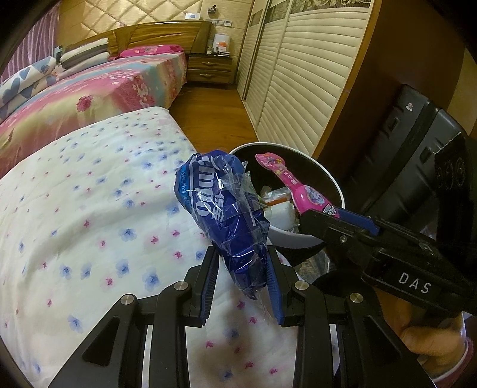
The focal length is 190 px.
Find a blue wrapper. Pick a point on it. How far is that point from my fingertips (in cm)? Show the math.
Where the fingertips would meet: pixel (241, 253), depth ≈ 13.1 cm
Blue wrapper: pixel (214, 189), depth ≈ 10.4 cm
Ahead = object depth - fingertip depth = 10.4 - 13.1 = -2.7 cm
Right of the fingertips ≈ -1.5 cm
Down from the fingertips ≈ -4.4 cm
Distance = √(ahead² + right² + down²) = √((-2.7)² + (-1.5)² + (-4.4)²) = 5.4 cm
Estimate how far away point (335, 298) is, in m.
0.070
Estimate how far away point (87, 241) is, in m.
0.135
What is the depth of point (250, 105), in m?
1.606
